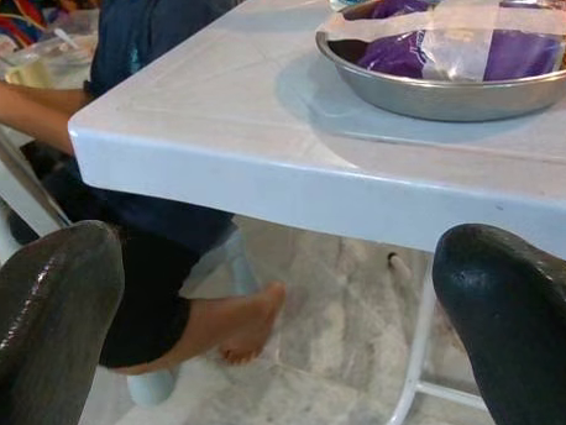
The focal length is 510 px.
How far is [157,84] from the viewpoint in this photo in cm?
37.0

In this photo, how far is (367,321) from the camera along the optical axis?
1099mm

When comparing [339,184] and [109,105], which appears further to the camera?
[109,105]

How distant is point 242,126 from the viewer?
0.30 metres

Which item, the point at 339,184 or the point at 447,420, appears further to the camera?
the point at 447,420

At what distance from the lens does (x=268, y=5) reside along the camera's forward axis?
0.51m

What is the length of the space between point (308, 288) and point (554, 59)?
3.143 ft

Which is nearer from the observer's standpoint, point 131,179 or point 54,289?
point 54,289

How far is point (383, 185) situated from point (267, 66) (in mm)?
169

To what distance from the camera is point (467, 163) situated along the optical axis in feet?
0.82

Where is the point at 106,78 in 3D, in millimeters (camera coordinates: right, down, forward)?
(-285, -217, 803)

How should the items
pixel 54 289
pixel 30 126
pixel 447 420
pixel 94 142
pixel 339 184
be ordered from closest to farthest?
1. pixel 54 289
2. pixel 339 184
3. pixel 94 142
4. pixel 30 126
5. pixel 447 420

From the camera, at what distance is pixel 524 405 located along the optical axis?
3.05 inches

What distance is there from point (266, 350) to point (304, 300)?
6.12 inches

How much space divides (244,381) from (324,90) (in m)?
0.81

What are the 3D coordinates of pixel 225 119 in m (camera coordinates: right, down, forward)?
(-0.036, -0.057, 0.311)

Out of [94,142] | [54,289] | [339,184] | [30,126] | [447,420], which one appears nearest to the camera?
[54,289]

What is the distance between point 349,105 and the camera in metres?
0.31

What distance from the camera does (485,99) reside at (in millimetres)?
259

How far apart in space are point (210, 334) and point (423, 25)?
25.82 inches

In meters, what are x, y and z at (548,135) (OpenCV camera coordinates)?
(0.133, -0.039, 0.263)

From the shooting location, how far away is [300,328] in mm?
1100

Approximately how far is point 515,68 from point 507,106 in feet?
0.08
